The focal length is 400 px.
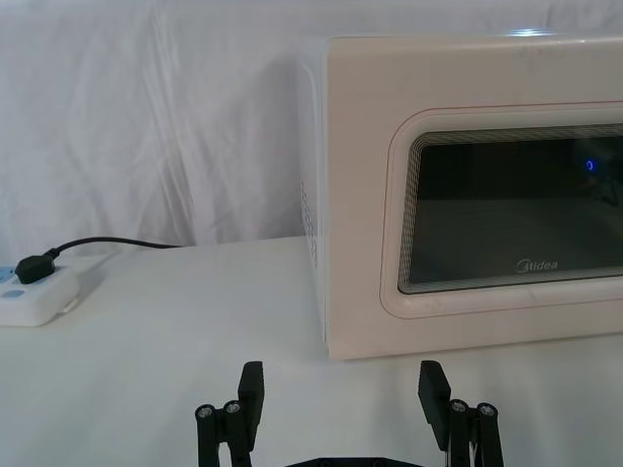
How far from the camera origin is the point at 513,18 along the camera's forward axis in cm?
53.9

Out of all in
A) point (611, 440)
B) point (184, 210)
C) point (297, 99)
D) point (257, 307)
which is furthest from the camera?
point (184, 210)

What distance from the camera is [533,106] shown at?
0.797 feet

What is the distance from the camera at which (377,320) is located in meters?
0.311

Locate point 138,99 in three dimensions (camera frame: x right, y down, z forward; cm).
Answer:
(-22.5, -17.4, 52.3)

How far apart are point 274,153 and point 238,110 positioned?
0.250 ft

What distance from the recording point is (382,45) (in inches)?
8.74

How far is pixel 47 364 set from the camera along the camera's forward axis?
14.04 inches

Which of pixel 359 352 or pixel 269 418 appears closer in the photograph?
pixel 269 418

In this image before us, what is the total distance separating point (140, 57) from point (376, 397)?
18.86 inches

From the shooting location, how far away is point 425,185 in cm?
26.5

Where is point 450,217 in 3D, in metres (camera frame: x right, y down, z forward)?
(0.098, -0.011, 0.281)

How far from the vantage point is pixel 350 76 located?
22.4cm

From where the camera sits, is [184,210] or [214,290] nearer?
[214,290]

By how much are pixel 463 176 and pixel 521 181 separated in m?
0.044

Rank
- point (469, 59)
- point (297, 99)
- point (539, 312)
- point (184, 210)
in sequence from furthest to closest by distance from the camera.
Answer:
point (184, 210) → point (297, 99) → point (539, 312) → point (469, 59)

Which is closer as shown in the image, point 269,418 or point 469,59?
point 469,59

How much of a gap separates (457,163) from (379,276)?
95 millimetres

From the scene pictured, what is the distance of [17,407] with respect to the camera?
0.315 meters

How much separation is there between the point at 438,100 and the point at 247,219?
1.391 ft

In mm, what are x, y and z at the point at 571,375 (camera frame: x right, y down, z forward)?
(211, 115, 317)

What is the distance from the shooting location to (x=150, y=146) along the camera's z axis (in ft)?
1.806

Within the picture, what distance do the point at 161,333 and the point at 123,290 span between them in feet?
0.334
